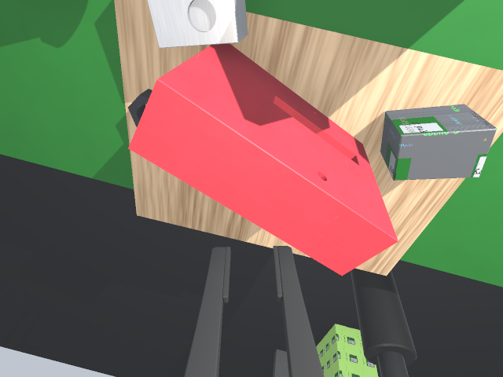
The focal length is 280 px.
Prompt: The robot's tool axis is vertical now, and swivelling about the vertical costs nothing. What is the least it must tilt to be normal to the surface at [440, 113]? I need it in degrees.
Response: around 90 deg

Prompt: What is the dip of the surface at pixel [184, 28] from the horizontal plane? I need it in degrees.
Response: around 0 deg

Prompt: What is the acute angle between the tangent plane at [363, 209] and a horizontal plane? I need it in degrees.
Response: around 90 deg

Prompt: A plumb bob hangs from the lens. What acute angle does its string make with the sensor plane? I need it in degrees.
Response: around 53 deg

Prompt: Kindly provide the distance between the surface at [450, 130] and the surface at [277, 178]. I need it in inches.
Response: around 6 inches

